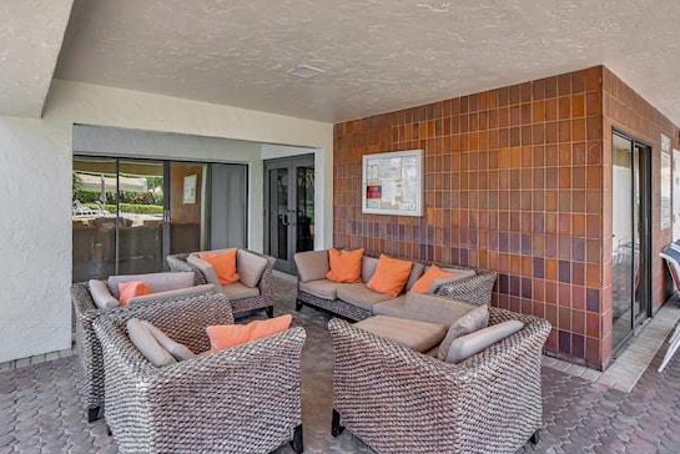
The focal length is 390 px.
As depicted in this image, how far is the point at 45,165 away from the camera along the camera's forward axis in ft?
11.0

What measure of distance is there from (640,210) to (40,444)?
560cm

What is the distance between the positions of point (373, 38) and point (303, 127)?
2798 mm

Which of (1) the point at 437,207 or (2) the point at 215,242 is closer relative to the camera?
(1) the point at 437,207

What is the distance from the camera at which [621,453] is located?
225 centimetres

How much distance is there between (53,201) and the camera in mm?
3405

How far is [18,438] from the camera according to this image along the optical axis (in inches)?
88.3

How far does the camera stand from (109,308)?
98.1 inches

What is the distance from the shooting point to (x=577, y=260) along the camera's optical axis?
3368 millimetres

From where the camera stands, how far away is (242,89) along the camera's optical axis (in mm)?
3715

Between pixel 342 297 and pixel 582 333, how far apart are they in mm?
2158

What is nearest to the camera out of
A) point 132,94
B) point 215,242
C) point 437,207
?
point 132,94

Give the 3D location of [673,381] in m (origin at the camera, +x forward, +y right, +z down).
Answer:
(3.13, 2.54, 1.17)

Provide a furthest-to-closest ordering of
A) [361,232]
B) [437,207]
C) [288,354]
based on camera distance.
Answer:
1. [361,232]
2. [437,207]
3. [288,354]

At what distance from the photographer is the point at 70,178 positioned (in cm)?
349

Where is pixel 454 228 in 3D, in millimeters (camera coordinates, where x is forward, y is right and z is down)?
(4281, 1238, 15)

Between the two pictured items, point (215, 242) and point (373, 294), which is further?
point (215, 242)

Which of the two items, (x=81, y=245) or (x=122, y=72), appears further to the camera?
(x=81, y=245)

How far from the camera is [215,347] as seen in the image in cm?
200

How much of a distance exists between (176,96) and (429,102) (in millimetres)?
2748

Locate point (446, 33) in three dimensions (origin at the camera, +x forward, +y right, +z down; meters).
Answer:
(2.51, 0.68, -1.26)

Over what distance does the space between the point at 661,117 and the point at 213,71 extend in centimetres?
522

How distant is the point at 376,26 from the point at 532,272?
2596 millimetres
